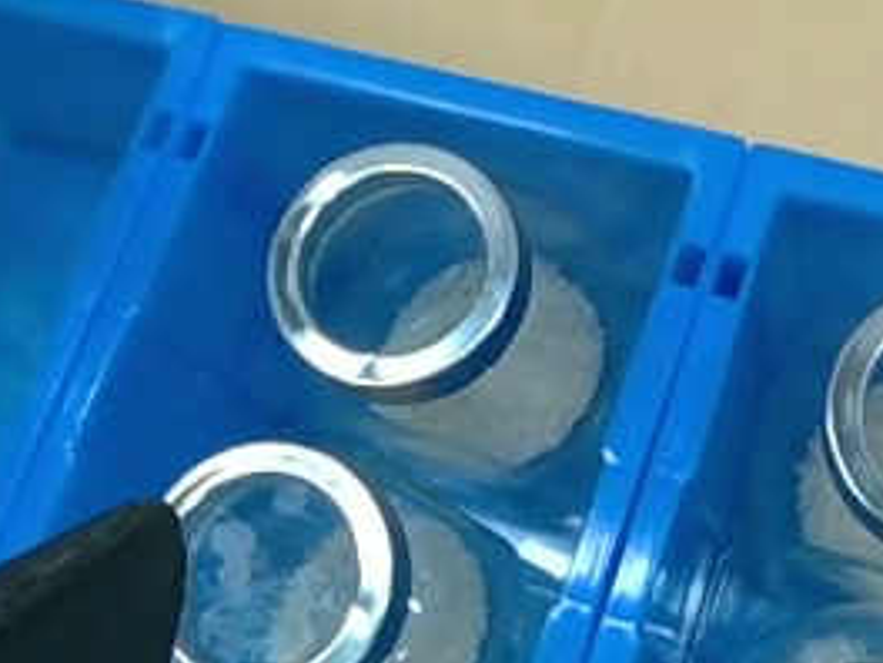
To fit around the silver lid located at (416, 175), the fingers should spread 6.6cm.
